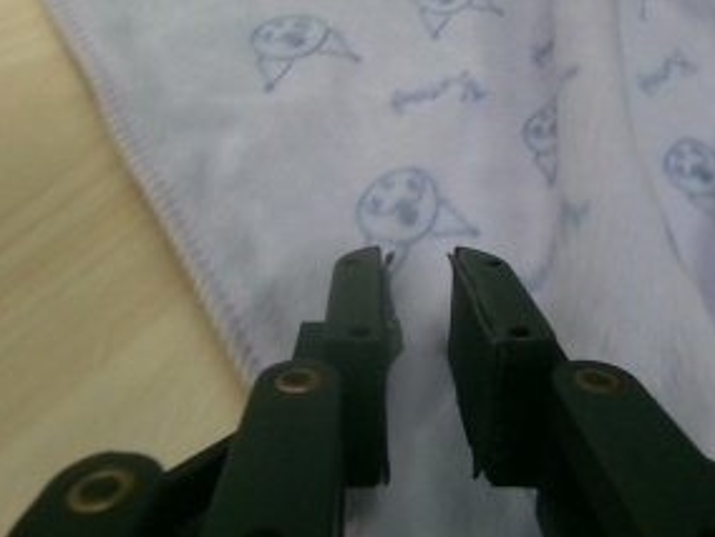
The surface at [406, 210] is at a depth of 4.8 inches.
The scene depth at the surface at [529, 122] is 6.1 inches.
Measured from the camera, the surface at [675, 485] is 2.1 inches away.
In this photo, of the surface at [411, 220] and the surface at [597, 99], the more distant one is the surface at [597, 99].
The surface at [285, 381] appears at a camera distance of 2.8 inches.
The actual distance between the surface at [285, 381] and the surface at [406, 210] is close to 2.4 inches.
Measured point to point, the surface at [675, 485] and the surface at [411, 220] are 3.1 inches apart.
